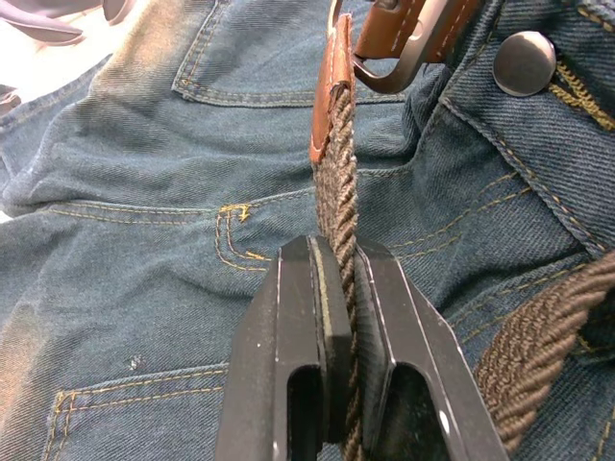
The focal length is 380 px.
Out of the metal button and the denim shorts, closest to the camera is the metal button.
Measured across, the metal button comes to 1.5 centimeters.
